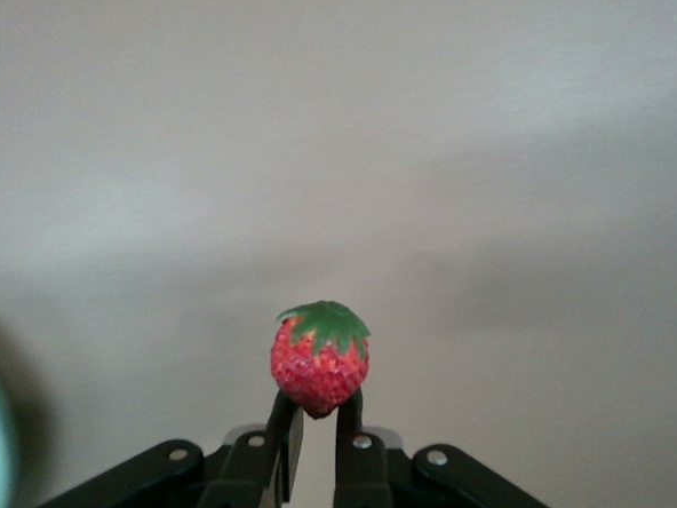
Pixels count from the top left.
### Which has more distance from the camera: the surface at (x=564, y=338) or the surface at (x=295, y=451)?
surface at (x=564, y=338)

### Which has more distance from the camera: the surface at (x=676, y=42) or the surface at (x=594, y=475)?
surface at (x=594, y=475)

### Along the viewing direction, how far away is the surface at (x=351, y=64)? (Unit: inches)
9

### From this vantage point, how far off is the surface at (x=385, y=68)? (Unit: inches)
9

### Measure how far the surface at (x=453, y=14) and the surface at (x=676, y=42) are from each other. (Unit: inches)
4

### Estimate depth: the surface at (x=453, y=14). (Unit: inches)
9

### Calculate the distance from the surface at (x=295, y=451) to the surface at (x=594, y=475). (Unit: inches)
8

